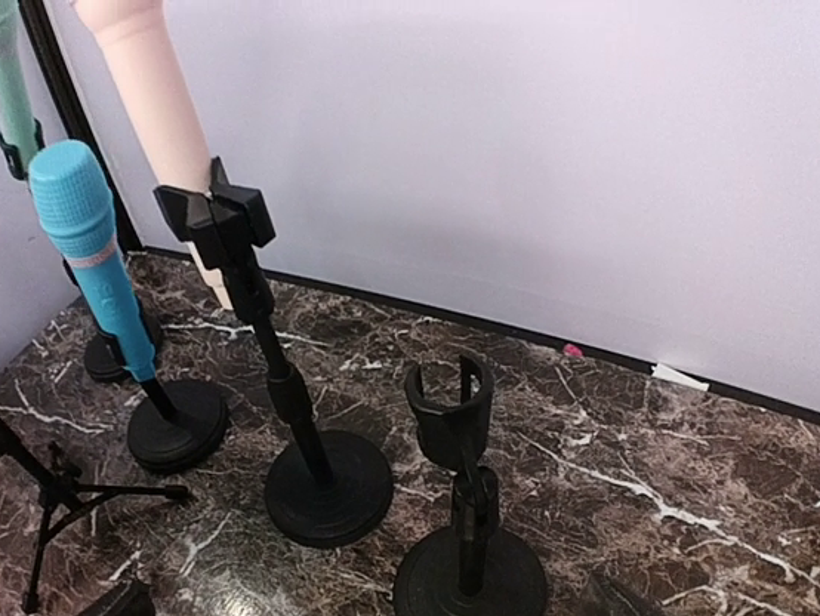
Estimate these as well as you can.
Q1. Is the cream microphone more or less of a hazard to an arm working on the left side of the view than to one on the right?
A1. more

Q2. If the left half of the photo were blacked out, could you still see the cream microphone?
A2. no

